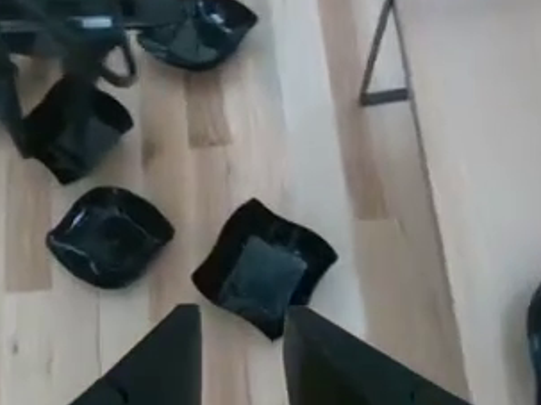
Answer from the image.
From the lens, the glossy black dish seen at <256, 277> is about 0.452 meters away.
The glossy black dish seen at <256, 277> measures 0.085 meters across.
